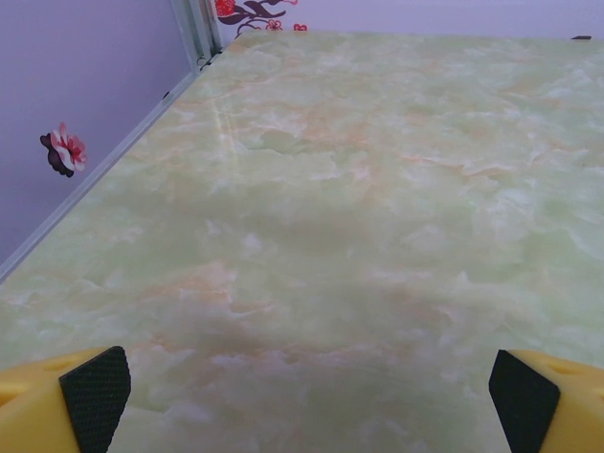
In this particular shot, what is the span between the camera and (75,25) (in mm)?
307

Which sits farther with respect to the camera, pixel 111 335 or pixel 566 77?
pixel 566 77

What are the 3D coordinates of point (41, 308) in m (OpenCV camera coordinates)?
(-0.139, 0.044, 0.199)

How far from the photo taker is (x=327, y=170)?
257mm

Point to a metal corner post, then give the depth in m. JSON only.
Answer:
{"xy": [193, 26], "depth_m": 0.438}

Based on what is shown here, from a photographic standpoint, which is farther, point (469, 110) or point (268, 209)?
point (469, 110)

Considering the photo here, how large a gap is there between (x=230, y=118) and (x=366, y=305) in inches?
8.03

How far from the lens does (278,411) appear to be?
155 mm

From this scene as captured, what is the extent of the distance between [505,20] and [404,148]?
220 mm

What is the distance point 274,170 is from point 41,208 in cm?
19.9

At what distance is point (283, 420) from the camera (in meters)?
0.152

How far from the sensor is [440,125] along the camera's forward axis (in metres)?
0.281

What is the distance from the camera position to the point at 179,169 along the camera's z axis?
0.892 feet

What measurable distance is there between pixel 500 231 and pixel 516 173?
55 mm

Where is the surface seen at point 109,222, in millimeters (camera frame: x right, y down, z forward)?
(-123, -2, 240)

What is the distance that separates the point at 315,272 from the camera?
7.89 inches

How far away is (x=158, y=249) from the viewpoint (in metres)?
0.221
